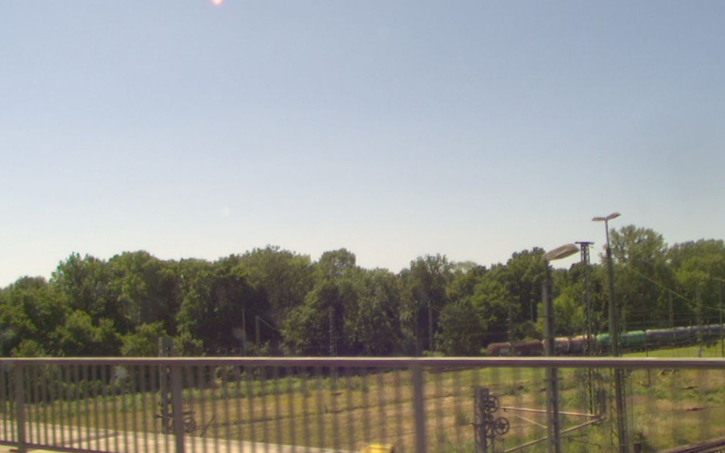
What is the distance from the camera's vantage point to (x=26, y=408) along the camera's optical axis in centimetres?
764

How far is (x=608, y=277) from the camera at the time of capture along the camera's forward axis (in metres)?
27.5

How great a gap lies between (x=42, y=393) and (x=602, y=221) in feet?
78.0

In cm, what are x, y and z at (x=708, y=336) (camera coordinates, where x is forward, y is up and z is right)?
(5074, -707, 2308)

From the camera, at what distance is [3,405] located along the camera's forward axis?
779 centimetres

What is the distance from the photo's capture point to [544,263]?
15.2 m

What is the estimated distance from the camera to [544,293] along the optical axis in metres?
15.2

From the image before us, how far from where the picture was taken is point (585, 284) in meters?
58.7

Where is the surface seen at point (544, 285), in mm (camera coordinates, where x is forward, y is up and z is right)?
(15222, -1151, 3628)

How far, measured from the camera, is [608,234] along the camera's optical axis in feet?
91.1

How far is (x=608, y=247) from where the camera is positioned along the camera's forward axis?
27713 mm

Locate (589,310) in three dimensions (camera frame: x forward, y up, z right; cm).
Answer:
(5813, -621, 1732)

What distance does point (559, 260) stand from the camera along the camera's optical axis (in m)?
14.9
